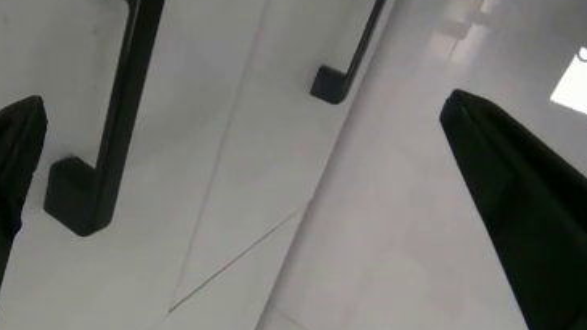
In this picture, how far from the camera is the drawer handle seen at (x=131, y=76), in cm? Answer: 14.6 centimetres
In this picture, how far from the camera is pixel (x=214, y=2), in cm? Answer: 20.1 centimetres
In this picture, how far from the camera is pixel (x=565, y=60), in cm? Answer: 46.3 centimetres
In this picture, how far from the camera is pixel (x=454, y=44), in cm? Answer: 48.2 centimetres
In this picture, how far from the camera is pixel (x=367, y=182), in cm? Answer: 55.4 centimetres
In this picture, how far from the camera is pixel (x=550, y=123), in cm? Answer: 48.3 centimetres
